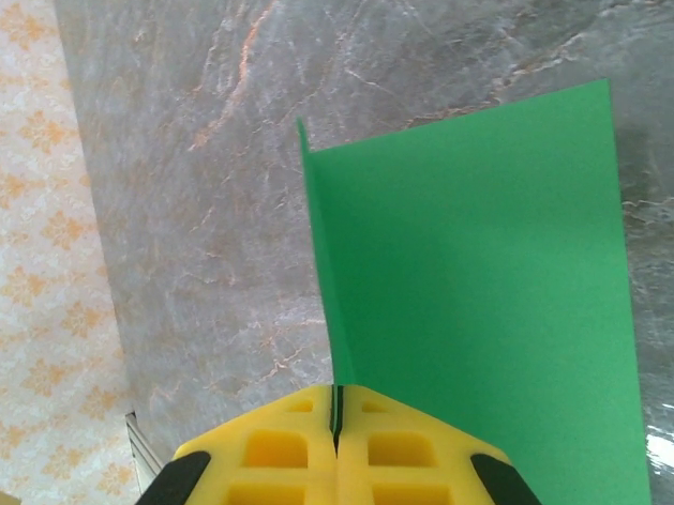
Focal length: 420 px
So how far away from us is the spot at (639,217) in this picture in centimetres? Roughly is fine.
11 cm
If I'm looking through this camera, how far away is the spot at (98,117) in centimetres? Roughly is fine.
48 cm
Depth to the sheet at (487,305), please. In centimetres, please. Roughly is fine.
11 cm
